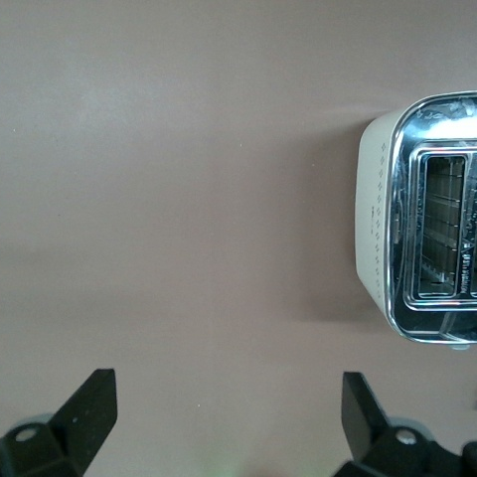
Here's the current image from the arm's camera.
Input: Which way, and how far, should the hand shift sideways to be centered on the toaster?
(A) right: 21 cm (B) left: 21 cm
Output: A
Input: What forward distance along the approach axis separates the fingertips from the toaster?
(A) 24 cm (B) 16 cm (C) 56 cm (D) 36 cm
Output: A
